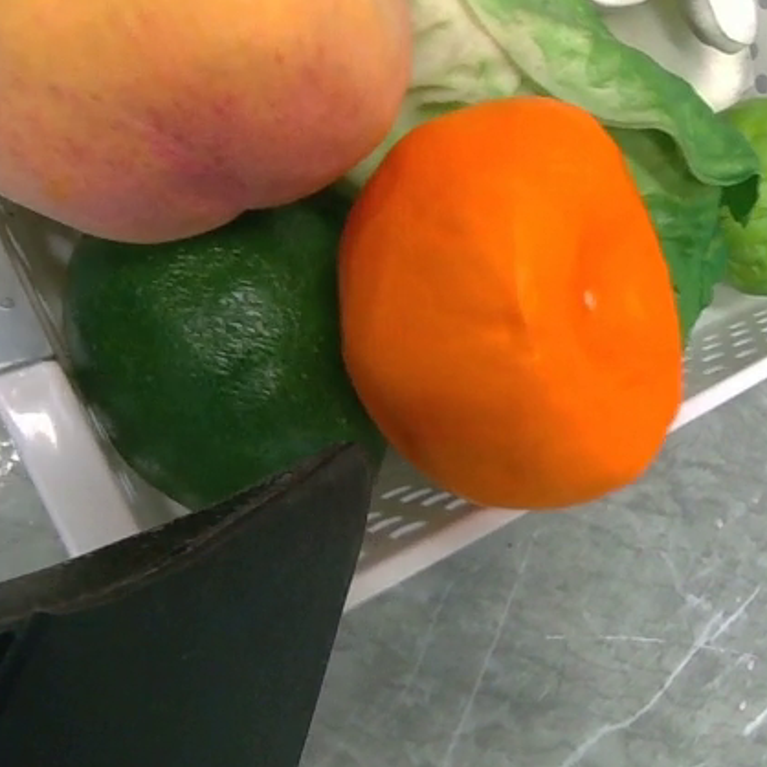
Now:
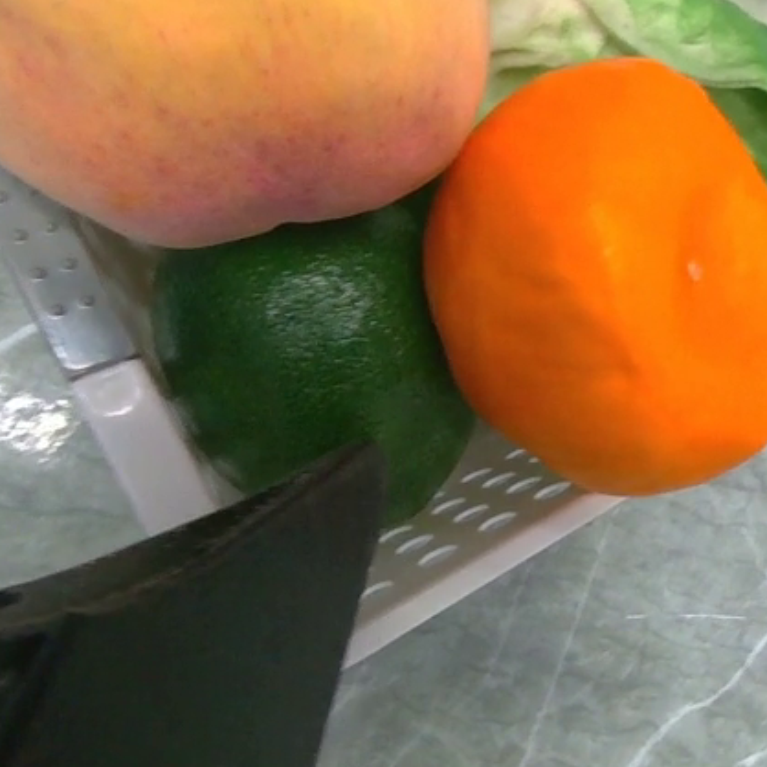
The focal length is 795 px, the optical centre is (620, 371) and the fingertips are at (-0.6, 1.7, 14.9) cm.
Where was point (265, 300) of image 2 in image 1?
[182, 306]
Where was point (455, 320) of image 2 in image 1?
[361, 330]
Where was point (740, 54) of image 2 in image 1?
[643, 98]
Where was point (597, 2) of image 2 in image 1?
[512, 46]
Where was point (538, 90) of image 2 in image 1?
[444, 121]
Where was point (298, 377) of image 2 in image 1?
[214, 385]
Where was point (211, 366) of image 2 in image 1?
[128, 371]
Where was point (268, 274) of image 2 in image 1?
[185, 280]
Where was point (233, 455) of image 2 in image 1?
[149, 460]
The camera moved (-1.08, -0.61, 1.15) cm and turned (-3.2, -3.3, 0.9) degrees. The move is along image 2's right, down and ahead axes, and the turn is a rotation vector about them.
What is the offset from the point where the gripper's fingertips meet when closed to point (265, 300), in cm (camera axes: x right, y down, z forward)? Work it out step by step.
Match in image 1: (182, 306)
Lens distortion: small, but the parallax is too slight for a reliable depth
Estimated depth ≈ 14.4 cm
Right of the camera = (x - centre x) × depth / focal length = (265 - 620) × 14.4 / 795 = -6.4 cm
Down from the camera = (y - centre y) × depth / focal length = (300 - 371) × 14.4 / 795 = -1.3 cm
From the fingertips = (right, down, depth) - fingertips = (-6.4, -1.3, 14.4) - (-0.6, 1.7, 14.9) = (-5.8, -3.0, -0.5) cm
If I closed now, would that point be between the fingertips? no
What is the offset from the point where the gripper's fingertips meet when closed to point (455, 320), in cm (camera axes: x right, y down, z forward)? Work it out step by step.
Match in image 1: (361, 330)
Lens distortion: small
Without the rotation = (361, 330) rotated by (3.2, 3.3, -0.9) degrees = (409, 290)
Parallax in x = 409 - 455 = -46 px
Pixels from centre = 409 - 620 = -211 px
Depth = (focal length × move right - pixels from centre × move ahead) / parallax = (795 × (-1.08) - (-211) × 1.15) / (-46) = (-858.6 - (-242.65)) / (-46) = -615.95 / (-46) = 13.4 cm
Right of the camera = (x - centre x) × depth / focal length = (455 - 620) × 13.4 / 795 = -2.8 cm
Down from the camera = (y - centre y) × depth / focal length = (320 - 371) × 13.4 / 795 = -0.9 cm
From the fingertips = (right, down, depth) - fingertips = (-2.8, -0.9, 13.4) - (-0.6, 1.7, 14.9) = (-2.2, -2.6, -1.5) cm
If I closed now, would that point be between the fingertips? no
